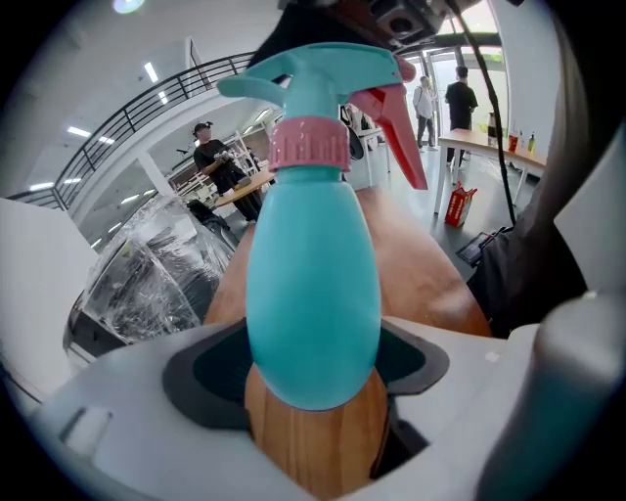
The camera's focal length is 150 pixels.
(1) What distance separates the point at (189, 206) from the pink collar located at (309, 145) in meters? A rough figure will do.
Solution: 1.5 m
(2) What distance separates the point at (189, 183) from the bottle located at (314, 284) in meters? A rough figure will do.
Solution: 4.3 m
(3) What distance separates the point at (439, 307) from the point at (185, 181) in meters? A rough figure will do.
Solution: 4.6 m
(4) What distance separates the point at (236, 199) from the point at (231, 141) in meters? A rough figure will do.
Solution: 3.3 m
(5) What's the camera's distance to the point at (408, 198) in meters? A rough figure will do.
Solution: 1.6 m
(6) Is it the case that the bottle located at (314, 284) is closer to the camera than the point at (189, 206)?
Solution: yes
(7) Give me the range from the camera to the point at (231, 141). Measure in meters. A rough figure will do.
Solution: 3.1 m
(8) What depth would a depth sensor at the camera report for the point at (185, 181) in meters? A rough figure will do.
Solution: 2.8 m
